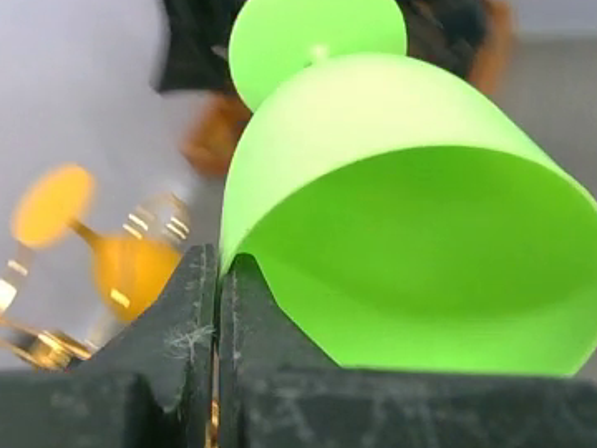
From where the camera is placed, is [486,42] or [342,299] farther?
[486,42]

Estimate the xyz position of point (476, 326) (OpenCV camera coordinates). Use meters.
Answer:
(0.045, 0.026, 0.171)

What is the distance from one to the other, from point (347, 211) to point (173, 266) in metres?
0.396

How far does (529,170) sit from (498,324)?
41mm

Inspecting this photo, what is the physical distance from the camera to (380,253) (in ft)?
0.616

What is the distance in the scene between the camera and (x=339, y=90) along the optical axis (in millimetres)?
154

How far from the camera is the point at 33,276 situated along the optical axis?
67.8cm

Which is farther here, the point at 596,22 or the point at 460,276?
the point at 596,22

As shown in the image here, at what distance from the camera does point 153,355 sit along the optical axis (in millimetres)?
85

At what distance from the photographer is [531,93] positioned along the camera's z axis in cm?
73.8

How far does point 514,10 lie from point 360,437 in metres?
0.887

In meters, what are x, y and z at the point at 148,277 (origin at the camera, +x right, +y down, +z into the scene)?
(-0.127, 0.045, 0.541)

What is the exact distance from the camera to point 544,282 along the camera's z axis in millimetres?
160

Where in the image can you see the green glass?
(422, 221)

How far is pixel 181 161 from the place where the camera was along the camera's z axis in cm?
85.4

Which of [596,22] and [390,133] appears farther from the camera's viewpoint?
[596,22]

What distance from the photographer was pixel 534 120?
0.716 meters

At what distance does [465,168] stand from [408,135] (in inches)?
2.22
